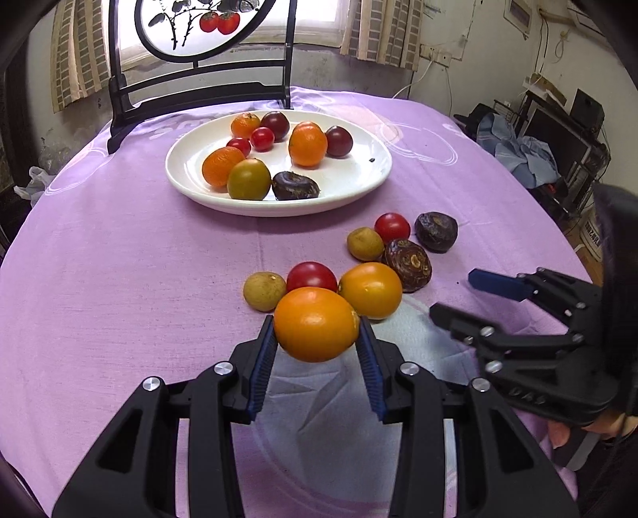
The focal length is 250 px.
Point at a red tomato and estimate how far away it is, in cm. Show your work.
Location: (313, 274)
Edges: (287, 276), (335, 276)
Span in the image = 335 - 287 = 48 px
Physical span ≈ 3.0 cm
Depth = focal length · physical span / span in the image = 250 · 3.0 / 48 = 15.6 cm
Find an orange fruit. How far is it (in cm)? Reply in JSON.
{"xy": [315, 322], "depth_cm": 9.8}
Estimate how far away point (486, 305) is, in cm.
17.7
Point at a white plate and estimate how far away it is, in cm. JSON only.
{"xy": [346, 179], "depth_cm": 25.6}
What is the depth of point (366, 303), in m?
0.14
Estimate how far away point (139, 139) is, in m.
0.32
